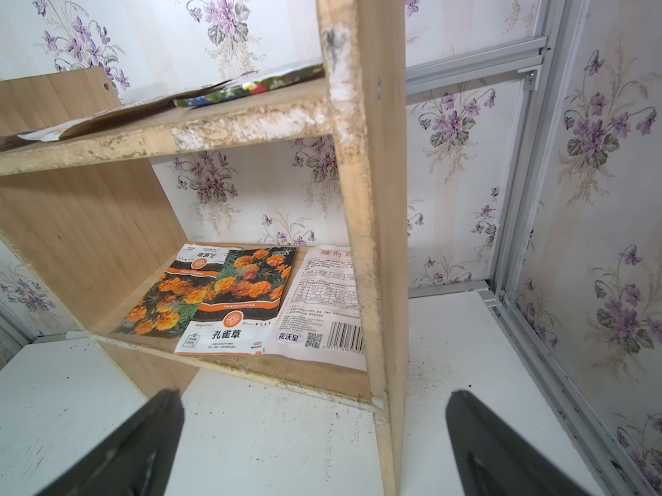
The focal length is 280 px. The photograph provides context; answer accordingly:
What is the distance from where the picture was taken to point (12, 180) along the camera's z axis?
25.8 centimetres

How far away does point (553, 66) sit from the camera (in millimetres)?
404

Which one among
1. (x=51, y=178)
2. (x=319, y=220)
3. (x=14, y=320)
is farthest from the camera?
(x=14, y=320)

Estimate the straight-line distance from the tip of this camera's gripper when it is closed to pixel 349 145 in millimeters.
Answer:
93

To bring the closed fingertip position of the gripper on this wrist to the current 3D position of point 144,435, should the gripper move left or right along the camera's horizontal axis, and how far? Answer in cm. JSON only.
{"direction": "left", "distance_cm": 4.4}

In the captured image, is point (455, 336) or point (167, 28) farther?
point (455, 336)

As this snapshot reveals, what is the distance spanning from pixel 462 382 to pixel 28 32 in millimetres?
833

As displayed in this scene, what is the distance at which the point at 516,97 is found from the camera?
17.86 inches

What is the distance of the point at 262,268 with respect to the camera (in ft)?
1.26

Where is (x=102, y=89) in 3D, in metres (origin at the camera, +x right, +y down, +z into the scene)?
(-0.308, -0.199, 0.348)

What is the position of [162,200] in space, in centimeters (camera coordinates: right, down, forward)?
(-27.8, -7.3, 43.7)

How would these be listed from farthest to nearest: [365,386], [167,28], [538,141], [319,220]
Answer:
1. [319,220]
2. [538,141]
3. [167,28]
4. [365,386]

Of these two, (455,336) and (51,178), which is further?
(455,336)

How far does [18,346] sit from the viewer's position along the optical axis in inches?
26.47

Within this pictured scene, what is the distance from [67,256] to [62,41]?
0.33 m

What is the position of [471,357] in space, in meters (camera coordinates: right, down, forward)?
(0.231, 0.170, 0.484)

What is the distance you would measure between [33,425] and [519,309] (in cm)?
97.1

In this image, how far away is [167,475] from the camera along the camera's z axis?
84 mm

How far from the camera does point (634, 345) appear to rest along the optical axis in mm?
385

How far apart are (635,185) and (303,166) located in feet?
1.47

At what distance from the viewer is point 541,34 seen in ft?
1.31

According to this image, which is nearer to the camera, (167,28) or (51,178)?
(51,178)

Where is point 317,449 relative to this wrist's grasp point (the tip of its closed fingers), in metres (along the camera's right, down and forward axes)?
(-0.013, 0.221, 0.308)

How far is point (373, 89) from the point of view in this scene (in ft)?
0.41

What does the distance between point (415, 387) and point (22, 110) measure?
1.969ft

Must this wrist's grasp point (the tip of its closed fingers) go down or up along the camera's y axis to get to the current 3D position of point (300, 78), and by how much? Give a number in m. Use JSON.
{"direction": "up", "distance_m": 0.135}

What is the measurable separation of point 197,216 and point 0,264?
501 millimetres
